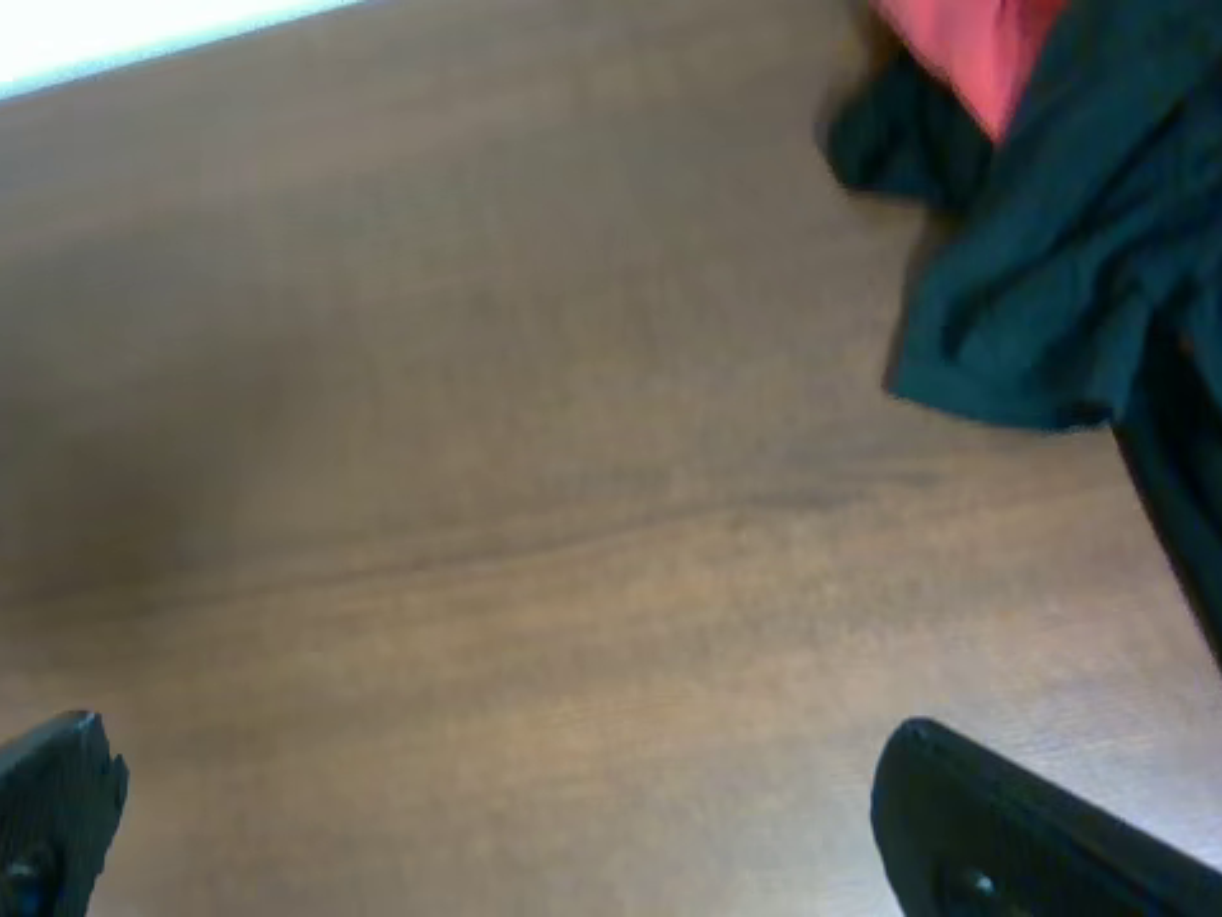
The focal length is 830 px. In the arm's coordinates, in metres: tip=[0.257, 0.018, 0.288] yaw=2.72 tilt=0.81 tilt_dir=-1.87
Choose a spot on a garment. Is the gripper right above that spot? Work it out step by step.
Garment: pixel (1116, 294)
Spot straight below the gripper: (579, 773)
Error right in the picture ≈ 0.257 m
Error up in the picture ≈ 0.207 m
Picture right, in the arm's axes = (cos(yaw), sin(yaw)) = (cos(2.72), sin(2.72)) = (-0.912, 0.409)
Picture up, in the arm's axes = (-sin(yaw), cos(yaw)) = (-0.409, -0.912)
Move = error right * picture right + error up * picture up = 0.257 * (-0.912, 0.409) + 0.207 * (-0.409, -0.912) = (-0.319, -0.084) m
Target = tip + move = (0.257, 0.018) + (-0.319, -0.084) = (-0.062, -0.066) m
Distance to move = sqrt((-0.319)^2 + (-0.084)^2) = 0.330 m
Lined up (within 0.02 m)? 0.330 >= 0.02, so no
